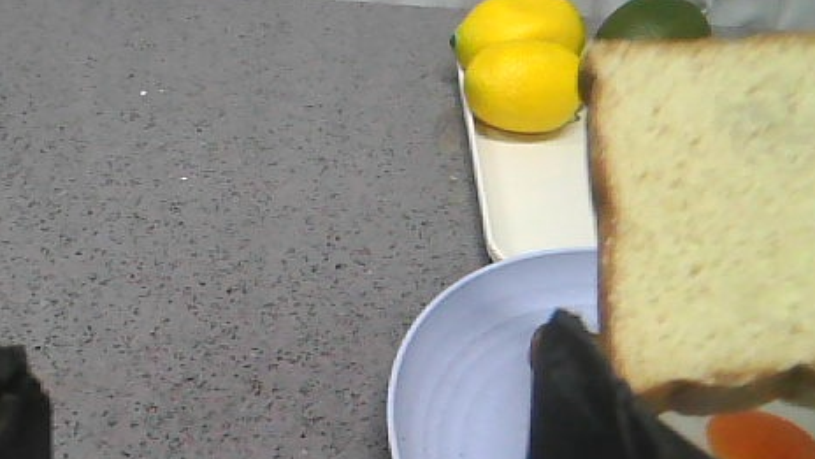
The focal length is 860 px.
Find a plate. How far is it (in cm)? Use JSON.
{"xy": [457, 415], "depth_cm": 34.6}
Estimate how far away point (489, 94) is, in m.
0.513
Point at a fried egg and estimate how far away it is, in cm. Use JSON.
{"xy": [805, 454], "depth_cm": 30.3}
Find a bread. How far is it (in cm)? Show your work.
Pixel: (731, 143)
Endpoints: (727, 41), (727, 408)
Apparent size = 408 - 41 = 367 px
Real size ~ 7.0 cm
Depth = focal length * real size / apparent size = 860 * 7.0 / 367 = 16.4 cm
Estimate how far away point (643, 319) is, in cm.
15.7
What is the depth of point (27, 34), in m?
0.618
